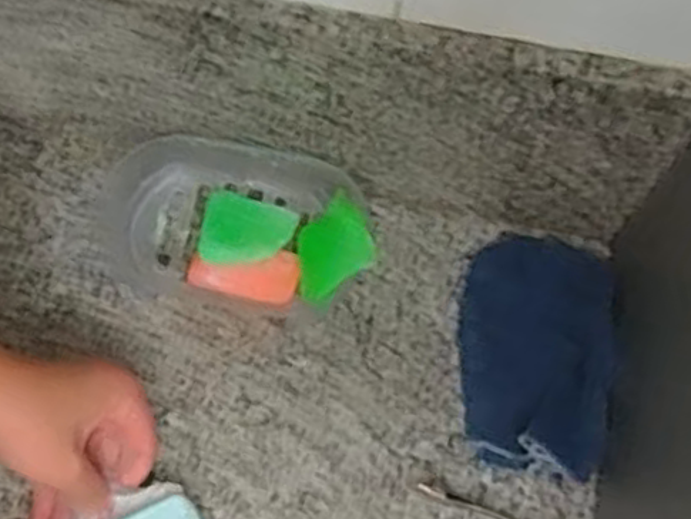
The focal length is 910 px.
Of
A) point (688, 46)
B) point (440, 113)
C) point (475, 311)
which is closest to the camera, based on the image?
point (688, 46)

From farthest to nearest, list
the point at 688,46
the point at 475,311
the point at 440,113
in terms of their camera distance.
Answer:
1. the point at 475,311
2. the point at 440,113
3. the point at 688,46

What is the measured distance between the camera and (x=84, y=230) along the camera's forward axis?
56.4 cm

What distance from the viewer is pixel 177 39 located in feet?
1.58

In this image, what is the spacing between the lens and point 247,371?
0.54m

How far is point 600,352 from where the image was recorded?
1.721ft

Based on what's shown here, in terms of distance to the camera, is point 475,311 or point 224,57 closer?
point 224,57

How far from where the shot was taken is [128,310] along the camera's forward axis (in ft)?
1.78

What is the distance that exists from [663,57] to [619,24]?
0.102 feet

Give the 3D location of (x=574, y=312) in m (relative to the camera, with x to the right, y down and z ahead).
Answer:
(0.131, 0.030, 0.548)

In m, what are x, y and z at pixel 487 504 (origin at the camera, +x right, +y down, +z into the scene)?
(0.076, 0.133, 0.516)

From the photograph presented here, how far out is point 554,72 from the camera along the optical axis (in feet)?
1.52

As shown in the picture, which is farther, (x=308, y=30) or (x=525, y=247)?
(x=525, y=247)

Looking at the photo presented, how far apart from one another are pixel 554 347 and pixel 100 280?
272 millimetres

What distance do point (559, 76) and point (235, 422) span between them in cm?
25.6

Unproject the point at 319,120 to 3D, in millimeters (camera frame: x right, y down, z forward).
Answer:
(-16, -81, 530)

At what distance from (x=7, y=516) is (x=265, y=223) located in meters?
0.22

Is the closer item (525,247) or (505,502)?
(505,502)

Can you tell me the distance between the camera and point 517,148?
0.52 m

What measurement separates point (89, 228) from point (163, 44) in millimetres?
140

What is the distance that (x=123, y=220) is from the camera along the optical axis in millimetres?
561

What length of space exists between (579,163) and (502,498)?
0.19 metres

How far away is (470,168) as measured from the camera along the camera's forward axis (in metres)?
0.55
